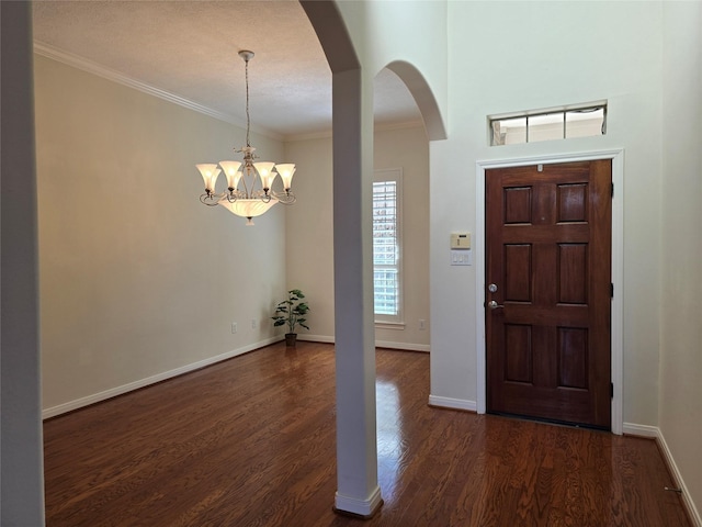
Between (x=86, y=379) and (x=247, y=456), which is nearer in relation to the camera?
(x=247, y=456)

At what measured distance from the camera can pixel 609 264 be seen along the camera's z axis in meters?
3.26

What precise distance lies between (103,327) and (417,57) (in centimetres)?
345

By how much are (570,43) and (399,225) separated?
3057 millimetres

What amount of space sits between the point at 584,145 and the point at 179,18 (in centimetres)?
299

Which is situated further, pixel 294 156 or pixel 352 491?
pixel 294 156

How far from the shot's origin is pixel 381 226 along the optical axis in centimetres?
616

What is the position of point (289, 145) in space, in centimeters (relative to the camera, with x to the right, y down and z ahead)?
(-91, -172, 672)

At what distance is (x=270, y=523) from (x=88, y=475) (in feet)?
4.31

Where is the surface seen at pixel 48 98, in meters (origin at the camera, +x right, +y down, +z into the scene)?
(-2.40, -1.31, 3.65)

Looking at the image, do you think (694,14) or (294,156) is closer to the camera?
(694,14)

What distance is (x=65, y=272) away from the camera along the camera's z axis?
379 cm

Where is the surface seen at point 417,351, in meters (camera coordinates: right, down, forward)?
(0.86, 1.14, 5.93)

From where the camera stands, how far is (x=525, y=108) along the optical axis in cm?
349

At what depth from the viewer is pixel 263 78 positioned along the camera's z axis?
14.2ft

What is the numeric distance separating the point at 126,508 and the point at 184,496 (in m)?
0.29

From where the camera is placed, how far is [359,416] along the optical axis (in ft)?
7.62

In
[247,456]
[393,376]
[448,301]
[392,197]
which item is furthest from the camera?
[392,197]

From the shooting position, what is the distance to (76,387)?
12.8 feet

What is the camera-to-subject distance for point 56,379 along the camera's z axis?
147 inches

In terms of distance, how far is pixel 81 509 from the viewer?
95.4 inches

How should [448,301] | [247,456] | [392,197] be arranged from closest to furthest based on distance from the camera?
[247,456] < [448,301] < [392,197]

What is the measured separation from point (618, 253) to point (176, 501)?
127 inches
